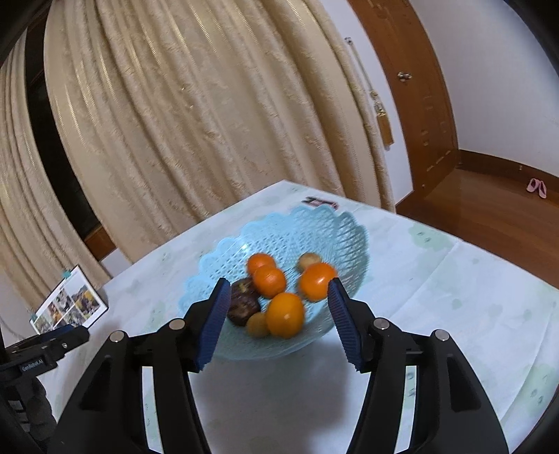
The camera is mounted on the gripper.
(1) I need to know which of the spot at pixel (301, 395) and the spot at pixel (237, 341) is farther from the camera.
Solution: the spot at pixel (237, 341)
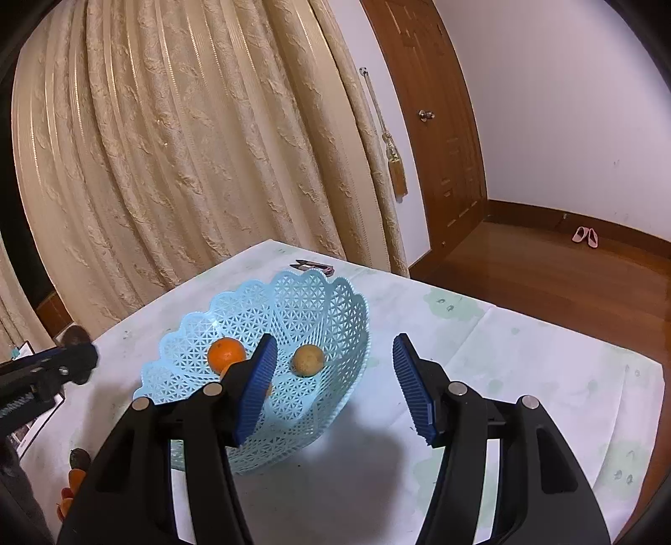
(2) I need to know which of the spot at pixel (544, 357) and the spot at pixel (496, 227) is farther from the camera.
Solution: the spot at pixel (496, 227)
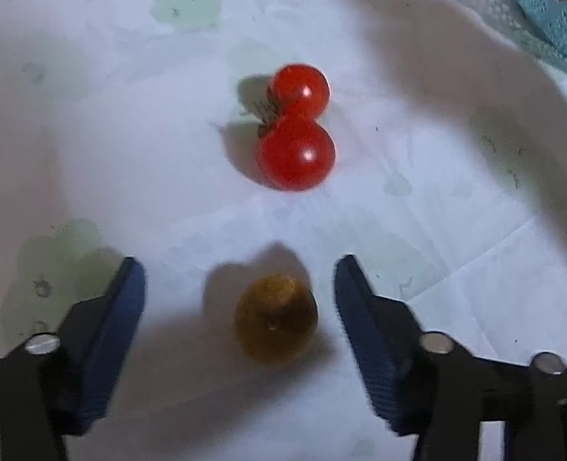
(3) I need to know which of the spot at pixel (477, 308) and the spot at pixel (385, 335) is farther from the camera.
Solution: the spot at pixel (477, 308)
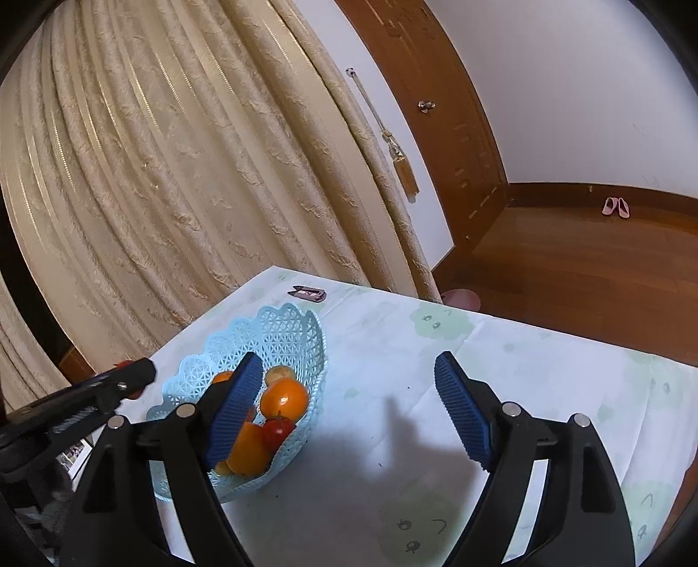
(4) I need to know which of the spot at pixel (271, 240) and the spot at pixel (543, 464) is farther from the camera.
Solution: the spot at pixel (271, 240)
